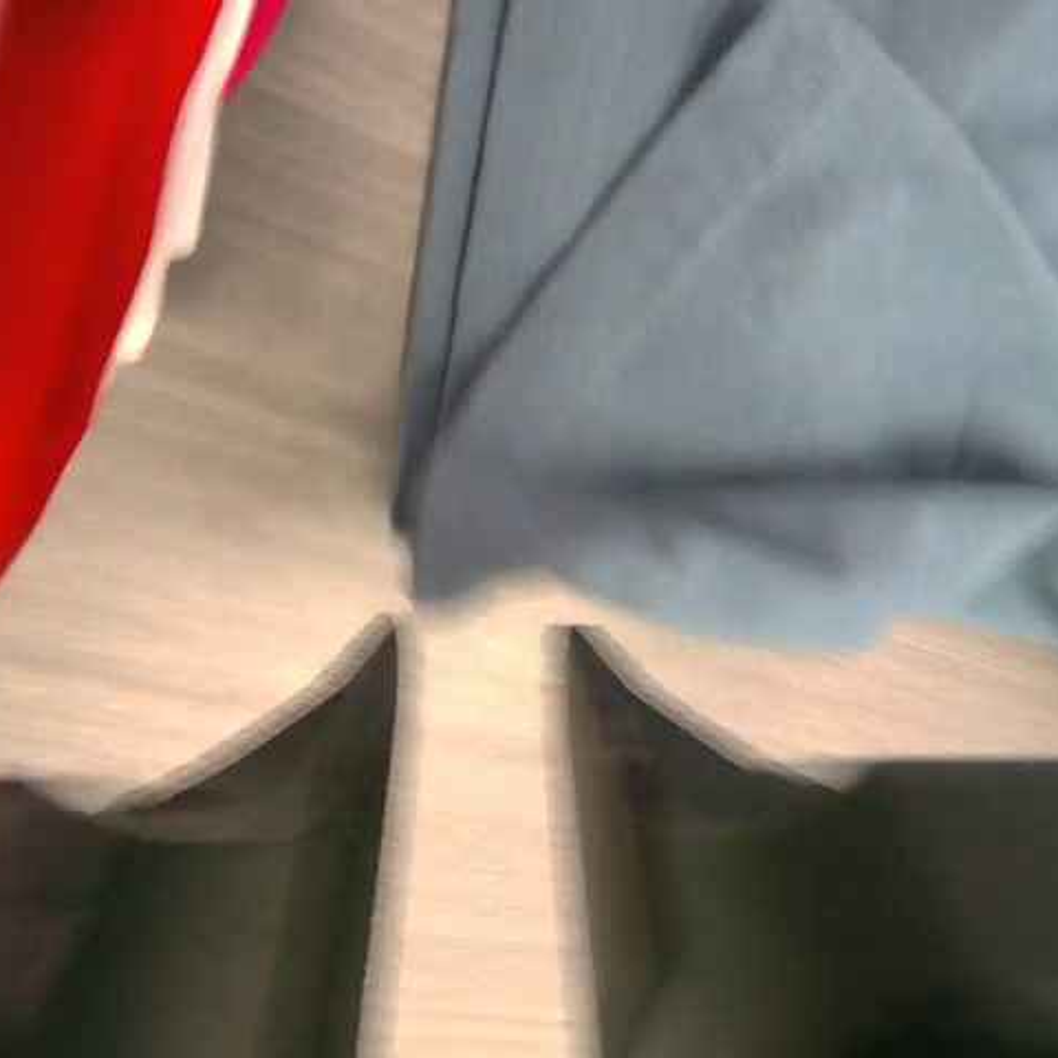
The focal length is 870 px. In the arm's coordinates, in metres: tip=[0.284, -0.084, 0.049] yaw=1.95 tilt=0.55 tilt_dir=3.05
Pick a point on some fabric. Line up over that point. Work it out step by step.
Fabric: at (131, 67)
Spot straight below the gripper: (440, 554)
Error right in the image ≈ -0.041 m
Error up in the image ≈ 0.081 m
Image right, in the arm's axes = (cos(yaw), sin(yaw)) = (cos(1.95), sin(1.95)) = (-0.370, 0.929)
Image up, in the arm's axes = (-sin(yaw), cos(yaw)) = (-0.929, -0.370)
Move = error right * image right + error up * image up = -0.041 * (-0.370, 0.929) + 0.081 * (-0.929, -0.370) = (-0.060, -0.068) m
Goal = tip + move = (0.284, -0.084) + (-0.060, -0.068) = (0.224, -0.152) m
Distance to move = sqrt((-0.060)^2 + (-0.068)^2) = 0.091 m
Lined up to begin with (within 0.02 m)? 0.091 >= 0.02, so no
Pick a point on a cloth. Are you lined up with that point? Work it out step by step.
Cloth: at (810, 320)
Spot straight below the gripper: (440, 554)
Error right in the image ≈ 0.081 m
Error up in the image ≈ 0.046 m
Image right, in the arm's axes = (cos(yaw), sin(yaw)) = (cos(1.95), sin(1.95)) = (-0.370, 0.929)
Image up, in the arm's axes = (-sin(yaw), cos(yaw)) = (-0.929, -0.370)
Move = error right * image right + error up * image up = 0.081 * (-0.370, 0.929) + 0.046 * (-0.929, -0.370) = (-0.073, 0.058) m
Goal = tip + move = (0.284, -0.084) + (-0.073, 0.058) = (0.211, -0.026) m
Distance to move = sqrt((-0.073)^2 + 0.058^2) = 0.093 m
Lined up (within 0.02 m)? 0.093 >= 0.02, so no
